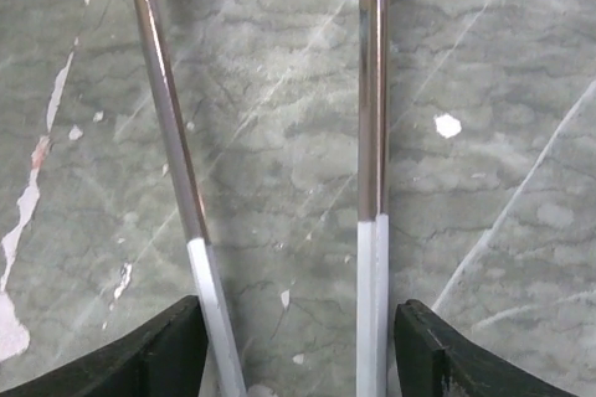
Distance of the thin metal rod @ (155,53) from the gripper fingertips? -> 0.089 metres
